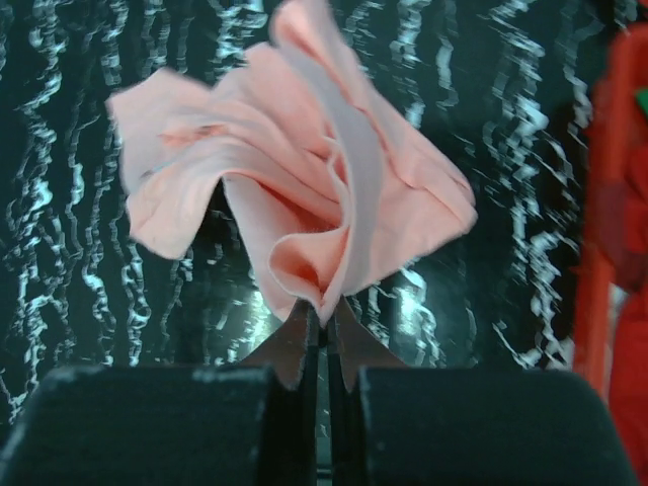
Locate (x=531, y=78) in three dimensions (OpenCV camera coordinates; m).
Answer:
(0.224, -0.186, 0.432)

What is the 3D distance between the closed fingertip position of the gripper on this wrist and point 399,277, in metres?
0.295

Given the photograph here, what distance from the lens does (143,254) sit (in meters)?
0.481

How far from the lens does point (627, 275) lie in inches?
14.88

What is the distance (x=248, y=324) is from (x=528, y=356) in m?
0.303

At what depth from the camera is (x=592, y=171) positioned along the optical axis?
40.8 cm

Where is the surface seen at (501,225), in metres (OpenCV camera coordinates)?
(0.186, -0.024, 0.423)

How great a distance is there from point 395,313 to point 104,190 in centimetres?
38.8

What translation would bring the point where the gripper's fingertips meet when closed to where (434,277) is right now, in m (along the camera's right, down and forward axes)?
(0.117, 0.014, 0.280)

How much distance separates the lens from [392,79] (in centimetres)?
45.5

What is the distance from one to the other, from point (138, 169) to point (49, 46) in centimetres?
23.8

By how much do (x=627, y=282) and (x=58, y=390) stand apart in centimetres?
46.9

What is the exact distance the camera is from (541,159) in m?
0.423

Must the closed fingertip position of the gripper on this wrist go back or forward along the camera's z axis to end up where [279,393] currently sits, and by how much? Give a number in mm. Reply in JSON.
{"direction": "back", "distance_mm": 106}

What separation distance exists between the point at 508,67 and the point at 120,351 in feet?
1.829

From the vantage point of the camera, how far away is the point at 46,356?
48.8 centimetres

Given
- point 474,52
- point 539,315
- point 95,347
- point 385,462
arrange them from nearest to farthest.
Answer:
point 385,462
point 539,315
point 474,52
point 95,347

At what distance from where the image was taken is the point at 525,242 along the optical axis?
1.372ft

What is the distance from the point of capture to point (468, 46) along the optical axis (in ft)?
1.462

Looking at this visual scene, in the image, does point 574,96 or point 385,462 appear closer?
point 385,462

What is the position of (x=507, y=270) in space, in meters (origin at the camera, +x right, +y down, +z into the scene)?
(0.190, 0.025, 0.419)

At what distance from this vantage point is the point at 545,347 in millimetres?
407

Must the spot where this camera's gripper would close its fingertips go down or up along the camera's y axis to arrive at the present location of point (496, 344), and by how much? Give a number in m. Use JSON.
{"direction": "down", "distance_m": 0.083}

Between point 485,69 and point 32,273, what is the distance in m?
0.603

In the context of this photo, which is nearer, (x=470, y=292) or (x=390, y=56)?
(x=470, y=292)

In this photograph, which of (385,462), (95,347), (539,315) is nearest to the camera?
(385,462)

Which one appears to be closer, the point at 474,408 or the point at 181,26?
the point at 474,408
